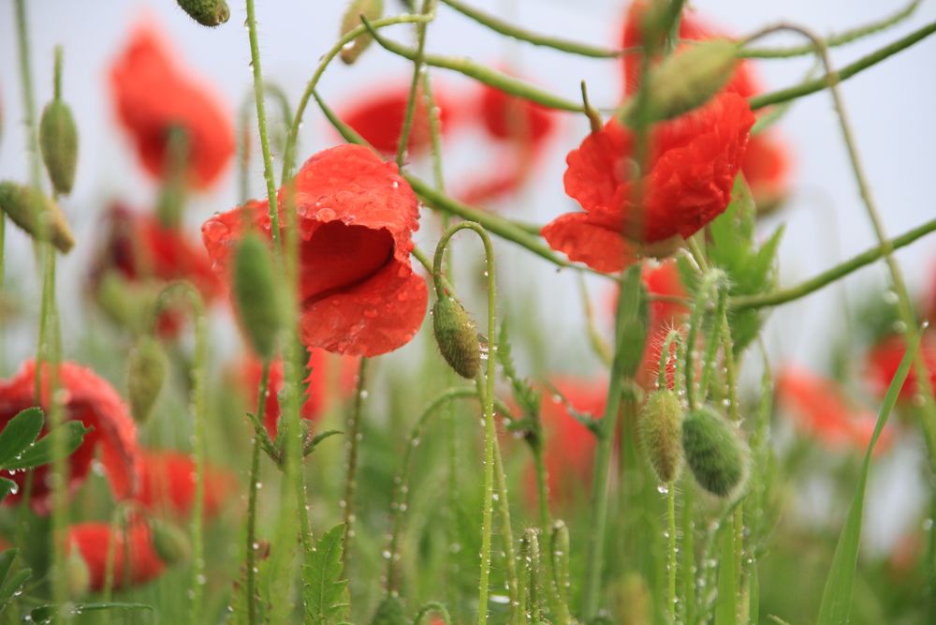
> I'm curious how wide the red poppy flower seen at (346, 252) is.
[A] 226 mm
[B] 22 mm
[C] 104 mm
[D] 48 mm
D
> depth of the red poppy flower seen at (346, 252)
[A] 245 mm
[B] 451 mm
B
